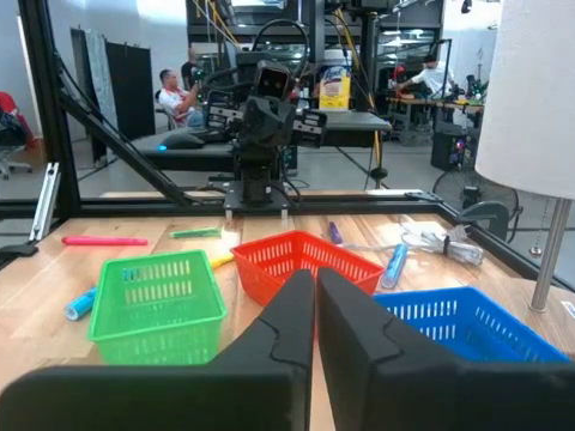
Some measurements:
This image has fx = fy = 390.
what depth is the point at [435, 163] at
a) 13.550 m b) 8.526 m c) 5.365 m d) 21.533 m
c) 5.365 m
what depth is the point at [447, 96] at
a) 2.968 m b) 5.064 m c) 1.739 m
b) 5.064 m
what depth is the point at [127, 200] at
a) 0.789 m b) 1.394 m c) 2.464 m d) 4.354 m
a) 0.789 m
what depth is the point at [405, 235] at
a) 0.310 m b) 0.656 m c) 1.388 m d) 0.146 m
b) 0.656 m
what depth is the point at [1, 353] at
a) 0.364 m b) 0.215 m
a) 0.364 m
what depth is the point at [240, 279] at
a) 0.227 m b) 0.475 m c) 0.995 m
b) 0.475 m
